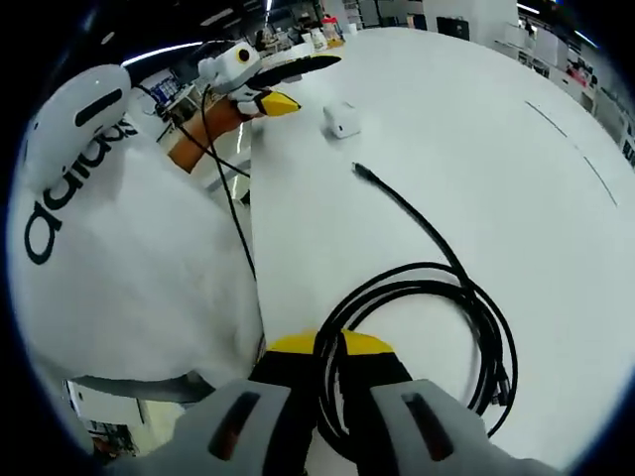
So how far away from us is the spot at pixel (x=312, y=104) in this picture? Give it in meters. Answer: Depth: 0.329 meters.
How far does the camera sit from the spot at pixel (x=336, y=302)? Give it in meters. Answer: It's roughly 0.155 meters from the lens.
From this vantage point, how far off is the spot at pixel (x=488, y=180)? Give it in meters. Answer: The spot at pixel (x=488, y=180) sits about 0.165 meters away.
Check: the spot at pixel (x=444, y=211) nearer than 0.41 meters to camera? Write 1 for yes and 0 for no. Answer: 1
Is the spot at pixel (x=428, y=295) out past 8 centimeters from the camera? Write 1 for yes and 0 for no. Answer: 1
